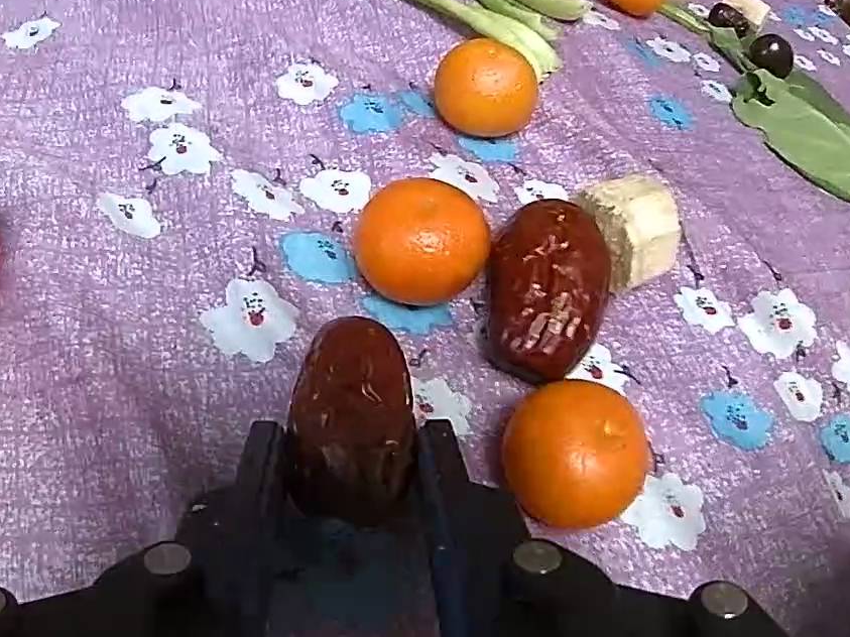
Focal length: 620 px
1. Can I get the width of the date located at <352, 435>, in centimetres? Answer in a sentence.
The date located at <352, 435> is approximately 2.5 cm in width.
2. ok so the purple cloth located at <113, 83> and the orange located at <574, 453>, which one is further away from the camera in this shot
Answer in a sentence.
Of the purple cloth located at <113, 83> and the orange located at <574, 453>, the more distant from the viewpoint is the purple cloth.
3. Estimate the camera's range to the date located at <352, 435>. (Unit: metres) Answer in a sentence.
The date located at <352, 435> appears at a camera distance of 0.110 m.
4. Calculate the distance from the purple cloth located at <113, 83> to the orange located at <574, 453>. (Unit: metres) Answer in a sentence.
The straight-line distance between the purple cloth located at <113, 83> and the orange located at <574, 453> is 0.193 m.
